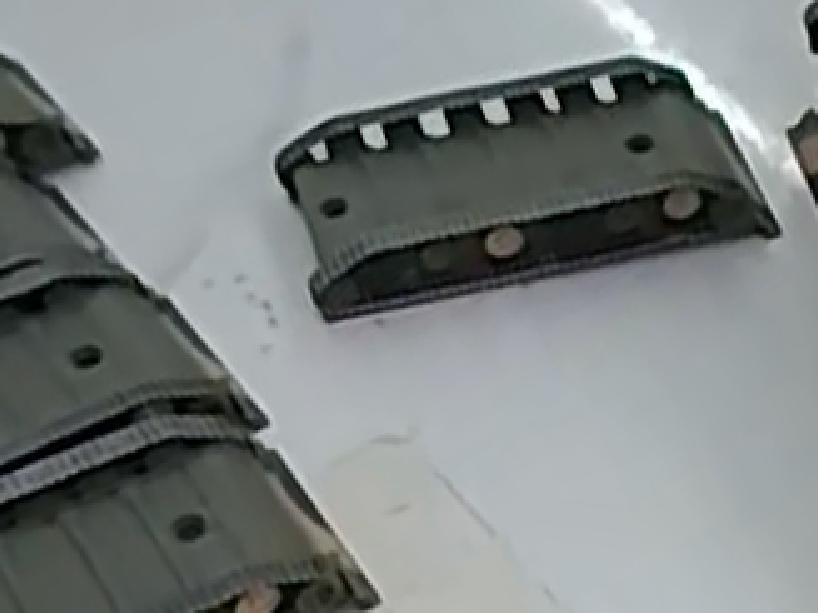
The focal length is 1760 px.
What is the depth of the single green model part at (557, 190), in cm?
37.0
